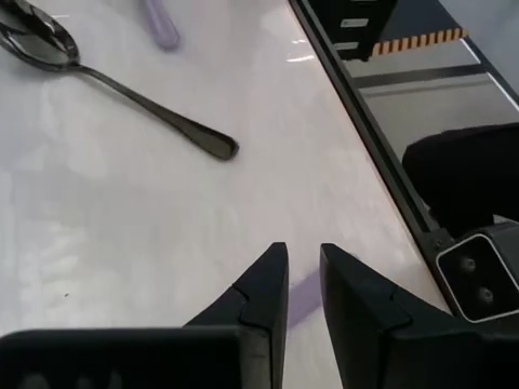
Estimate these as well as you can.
[request] Which way is the lavender handle from the gripper, left or right?
[reply] left
[request] lateral/vertical alignment correction for the black spoon
Use cm.
[reply] 17.2 to the left, then 8.3 up
[request] In the approach direction, what's the distance between the fingertips and the lavender handle, in cm?
[reply] 21.7
[request] in the cam frame, jaws up or down toward the lavender handle
[reply] up
[request] From the fingertips, how far forward (along the gripper axis) is the black spoon, in cm?
[reply] 15.1
